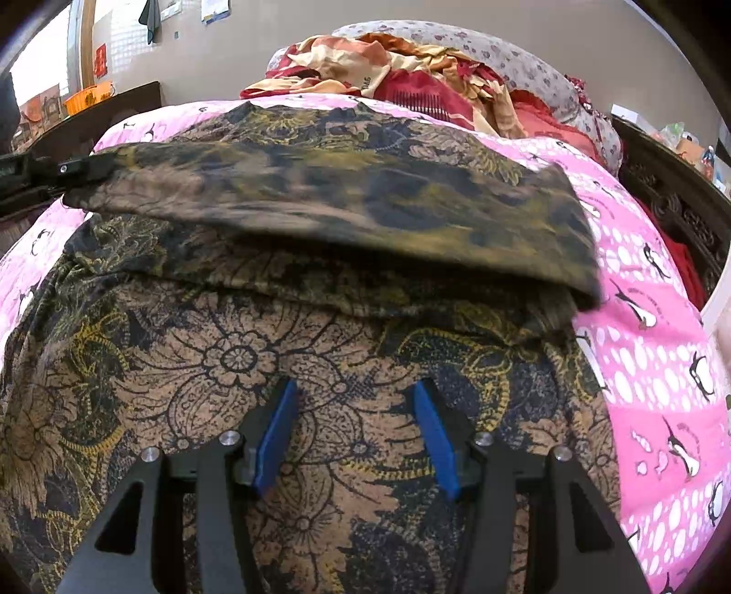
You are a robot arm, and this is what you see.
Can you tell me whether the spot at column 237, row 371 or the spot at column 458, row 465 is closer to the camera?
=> the spot at column 458, row 465
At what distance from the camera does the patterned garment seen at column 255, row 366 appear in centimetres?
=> approx. 11.4 cm
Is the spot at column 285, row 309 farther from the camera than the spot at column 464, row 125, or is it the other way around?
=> the spot at column 464, row 125
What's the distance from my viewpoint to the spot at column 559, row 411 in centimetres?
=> approx. 10.1 cm
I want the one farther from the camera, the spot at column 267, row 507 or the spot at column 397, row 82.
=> the spot at column 397, row 82
